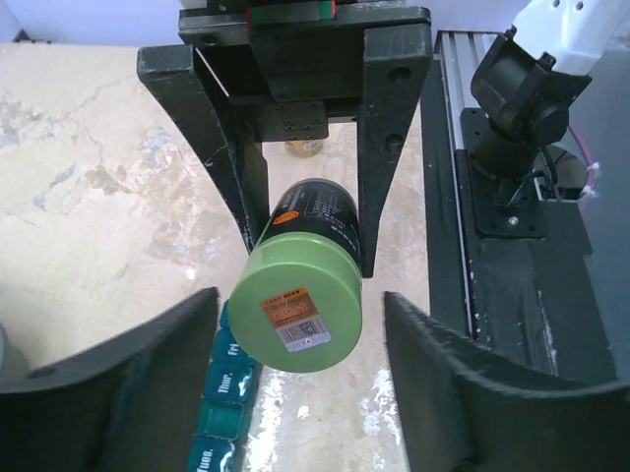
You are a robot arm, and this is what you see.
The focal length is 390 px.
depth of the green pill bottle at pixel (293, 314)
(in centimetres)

That's 13.8 centimetres.

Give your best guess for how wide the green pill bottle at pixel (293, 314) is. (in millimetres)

Probably around 46 millimetres.

